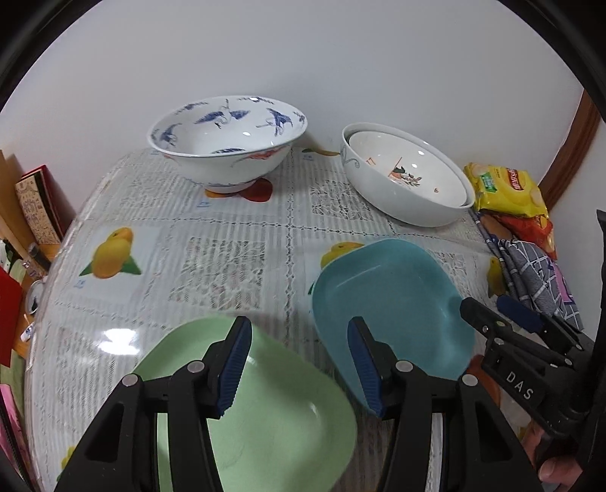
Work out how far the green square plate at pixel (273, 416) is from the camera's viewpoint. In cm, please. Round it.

13cm or so.

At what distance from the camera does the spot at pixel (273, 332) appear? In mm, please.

Estimated at 177mm.

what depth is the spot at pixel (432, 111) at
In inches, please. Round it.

It's roughly 11in from the lens.

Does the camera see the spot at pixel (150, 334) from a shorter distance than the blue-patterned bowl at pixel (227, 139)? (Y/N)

Y

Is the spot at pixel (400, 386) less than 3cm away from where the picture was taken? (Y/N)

N

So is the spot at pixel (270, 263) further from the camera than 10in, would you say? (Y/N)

N

